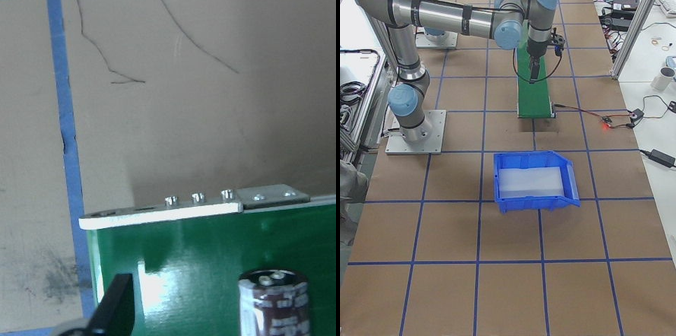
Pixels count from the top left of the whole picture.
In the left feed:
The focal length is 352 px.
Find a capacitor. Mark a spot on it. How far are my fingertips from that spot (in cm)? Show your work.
Where the fingertips would meet: pixel (236, 281), depth ≈ 16.0 cm
Capacitor: pixel (274, 303), depth ≈ 16.1 cm
Forward = object depth − fingertip depth = 16.1 − 16.0 = 0.1 cm
Right of the fingertips ≈ 1.8 cm
Down from the fingertips ≈ 1.1 cm
Total distance = √(forward² + right² + down²) = √(0.1² + 1.8² + 1.1²) = 2.1 cm
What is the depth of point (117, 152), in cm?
24.3
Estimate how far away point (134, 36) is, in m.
0.244
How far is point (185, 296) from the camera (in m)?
0.173
